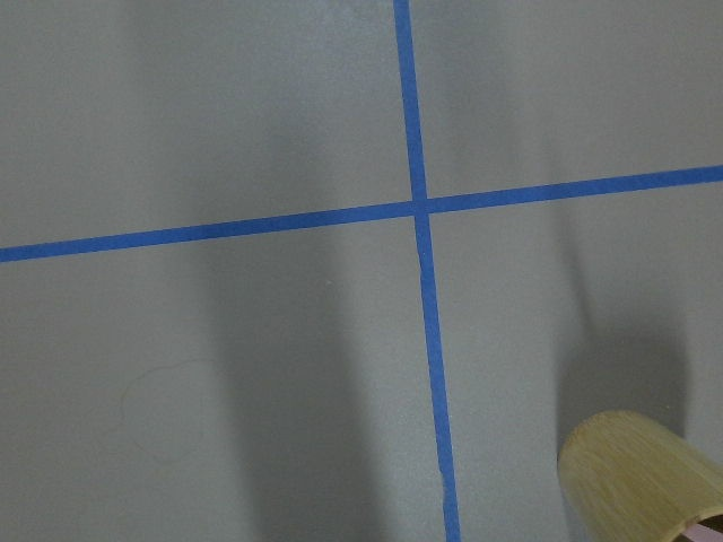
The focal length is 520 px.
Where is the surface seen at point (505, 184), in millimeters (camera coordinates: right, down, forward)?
(94, -56, 345)

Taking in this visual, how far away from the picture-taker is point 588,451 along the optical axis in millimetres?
317

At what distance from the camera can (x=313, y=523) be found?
37.1 cm

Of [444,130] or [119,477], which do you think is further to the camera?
[119,477]

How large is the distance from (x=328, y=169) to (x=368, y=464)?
0.676 ft

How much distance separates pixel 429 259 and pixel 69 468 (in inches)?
12.00

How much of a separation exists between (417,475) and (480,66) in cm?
28.0

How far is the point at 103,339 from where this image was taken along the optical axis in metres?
0.375

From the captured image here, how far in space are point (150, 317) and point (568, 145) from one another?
0.309 m

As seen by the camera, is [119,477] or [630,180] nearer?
[630,180]

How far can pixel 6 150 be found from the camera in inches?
14.67

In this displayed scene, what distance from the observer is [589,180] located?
34.0 centimetres

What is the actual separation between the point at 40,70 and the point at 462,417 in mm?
382

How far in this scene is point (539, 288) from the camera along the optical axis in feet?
1.139

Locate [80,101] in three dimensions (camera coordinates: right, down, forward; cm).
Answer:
(-19.8, -11.8, 36.5)

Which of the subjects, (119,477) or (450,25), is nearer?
(450,25)

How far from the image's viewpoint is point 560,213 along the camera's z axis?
1.126 ft

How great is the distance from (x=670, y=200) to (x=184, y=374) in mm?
348

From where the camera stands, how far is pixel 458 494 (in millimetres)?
361

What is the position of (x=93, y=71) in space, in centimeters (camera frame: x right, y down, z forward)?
(-18.8, -13.8, 36.3)

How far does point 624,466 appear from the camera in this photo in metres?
0.280
